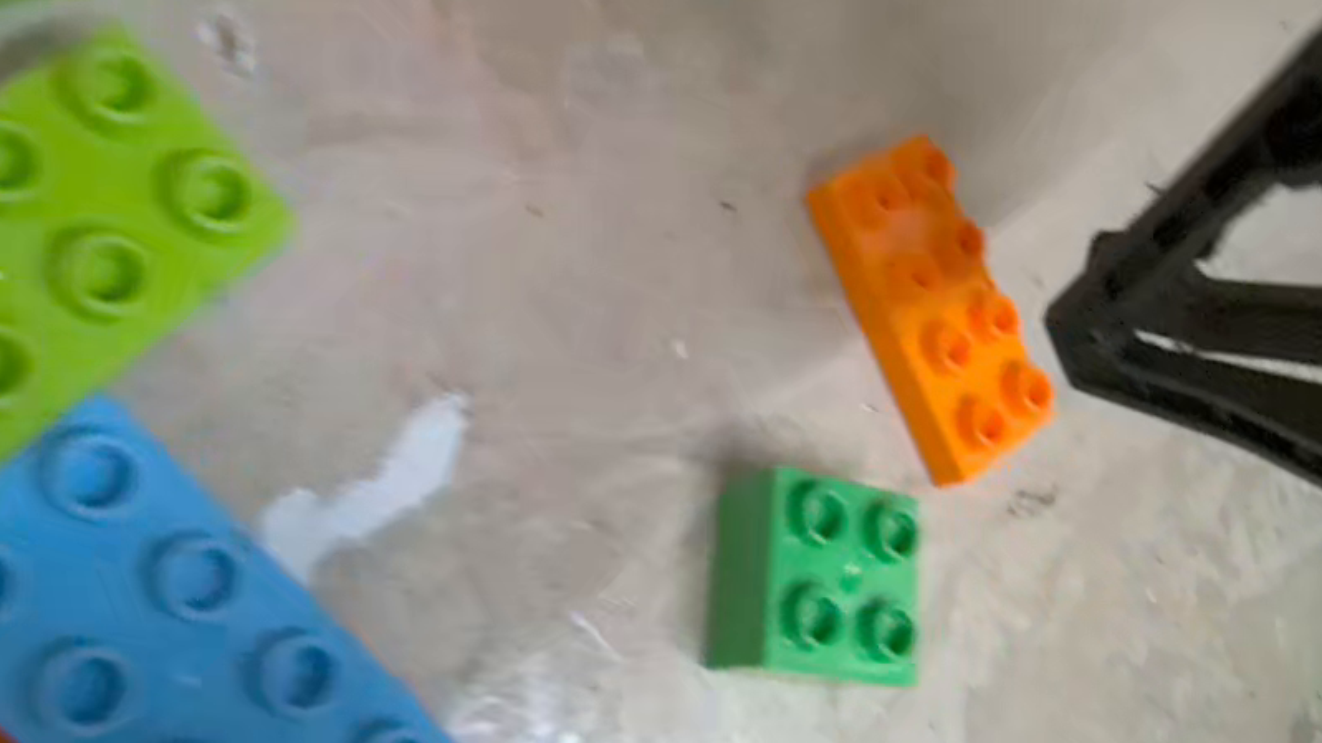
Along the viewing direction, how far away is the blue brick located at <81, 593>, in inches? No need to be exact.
5
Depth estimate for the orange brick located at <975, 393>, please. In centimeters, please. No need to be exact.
23
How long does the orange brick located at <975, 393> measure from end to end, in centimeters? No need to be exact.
6
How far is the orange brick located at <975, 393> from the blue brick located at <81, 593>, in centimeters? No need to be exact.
16
